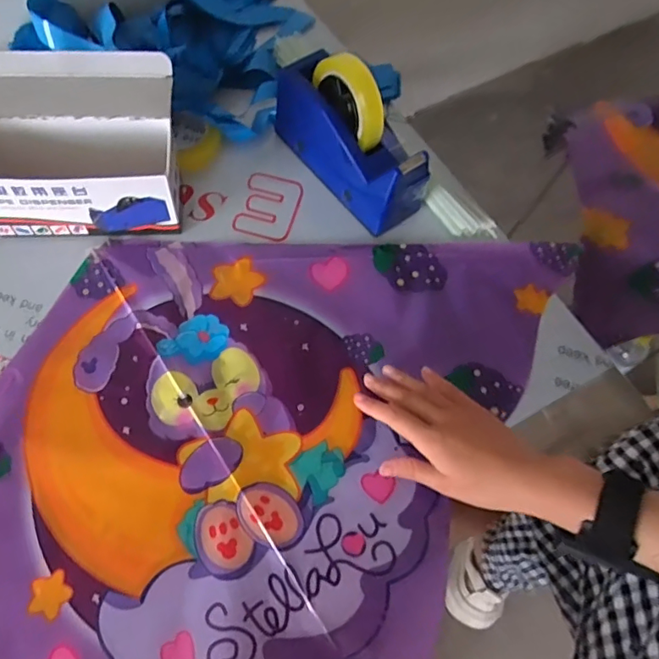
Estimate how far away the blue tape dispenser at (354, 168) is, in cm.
58.8
